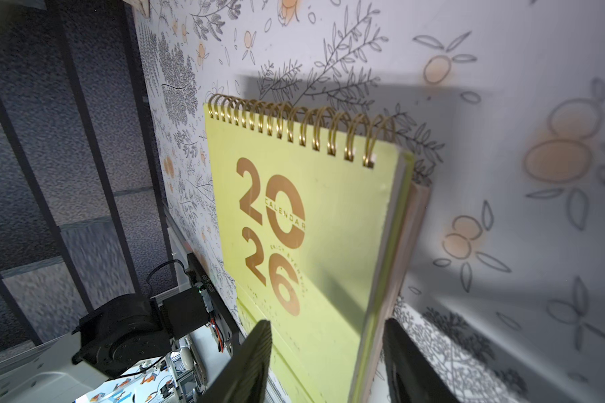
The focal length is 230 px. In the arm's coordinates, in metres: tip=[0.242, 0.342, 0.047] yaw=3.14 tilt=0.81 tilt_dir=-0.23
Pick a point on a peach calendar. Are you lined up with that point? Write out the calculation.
Peach calendar: at (407, 265)
Going straight down, the gripper lands at: (339, 320)
Offset right in the image ~ 0.016 m
Offset up in the image ~ 0.023 m
Image right, in the arm's axes = (cos(yaw), sin(yaw)) = (cos(3.14), sin(3.14)) = (-1.000, 0.002)
Image up, in the arm's axes = (-sin(yaw), cos(yaw)) = (-0.002, -1.000)
Move = offset right * image right + offset up * image up = 0.016 * (-1.000, 0.002) + 0.023 * (-0.002, -1.000) = (-0.016, -0.023) m
Target = tip + move = (0.242, 0.342) + (-0.016, -0.023) = (0.226, 0.319) m
Length of the move = sqrt((-0.016)**2 + (-0.023)**2) = 0.028 m
Lined up (within 0.02 m)? 0.028 >= 0.02, so no
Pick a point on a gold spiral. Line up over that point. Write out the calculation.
Gold spiral: at (302, 136)
Going straight down, the gripper lands at: (339, 320)
Offset right in the image ~ -0.019 m
Offset up in the image ~ 0.074 m
Image right, in the arm's axes = (cos(yaw), sin(yaw)) = (cos(3.14), sin(3.14)) = (-1.000, 0.002)
Image up, in the arm's axes = (-sin(yaw), cos(yaw)) = (-0.002, -1.000)
Move = offset right * image right + offset up * image up = -0.019 * (-1.000, 0.002) + 0.074 * (-0.002, -1.000) = (0.019, -0.074) m
Target = tip + move = (0.242, 0.342) + (0.019, -0.074) = (0.261, 0.268) m
Length of the move = sqrt(0.019**2 + (-0.074)**2) = 0.076 m
Lined up before moving (within 0.02 m)? 0.076 >= 0.02, so no
